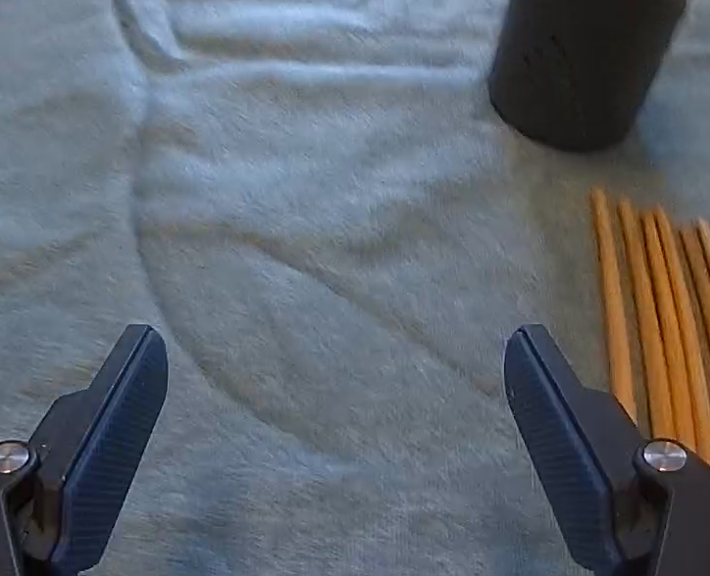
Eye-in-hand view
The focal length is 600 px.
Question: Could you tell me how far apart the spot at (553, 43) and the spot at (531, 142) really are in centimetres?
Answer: roughly 5.0 cm

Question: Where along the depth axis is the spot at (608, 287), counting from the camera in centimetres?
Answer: roughly 20.5 cm

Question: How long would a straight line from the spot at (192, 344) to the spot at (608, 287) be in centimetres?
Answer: roughly 14.5 cm

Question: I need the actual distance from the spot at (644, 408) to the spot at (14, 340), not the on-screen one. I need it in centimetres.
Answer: roughly 21.2 cm

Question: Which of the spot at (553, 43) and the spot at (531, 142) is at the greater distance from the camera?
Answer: the spot at (531, 142)

